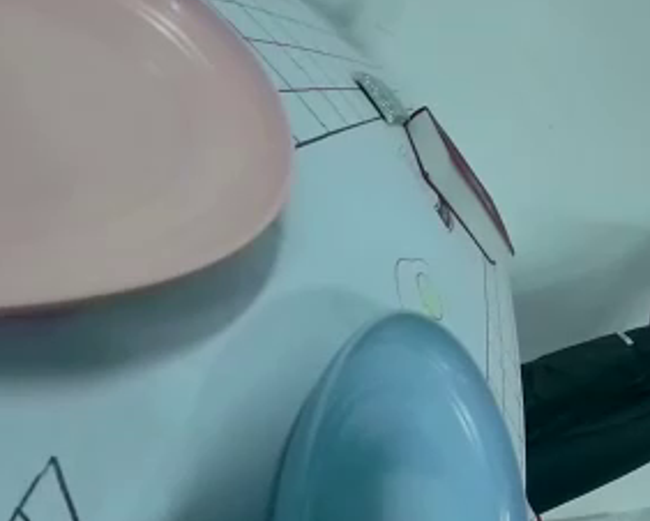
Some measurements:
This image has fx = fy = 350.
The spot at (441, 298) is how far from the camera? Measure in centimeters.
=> 34 centimeters
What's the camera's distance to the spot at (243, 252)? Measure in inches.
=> 6 inches
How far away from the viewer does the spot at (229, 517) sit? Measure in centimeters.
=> 9 centimeters
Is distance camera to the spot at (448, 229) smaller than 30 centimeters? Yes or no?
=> No
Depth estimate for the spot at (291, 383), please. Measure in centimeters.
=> 14 centimeters
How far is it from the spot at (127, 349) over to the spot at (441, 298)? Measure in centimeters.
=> 30 centimeters
